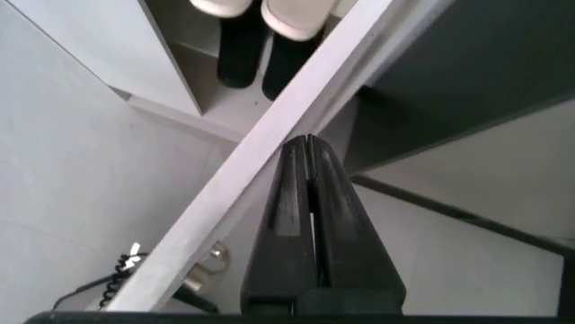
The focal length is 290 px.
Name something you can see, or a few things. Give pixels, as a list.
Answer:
- open door (269, 171)

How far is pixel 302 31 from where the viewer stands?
32.9cm
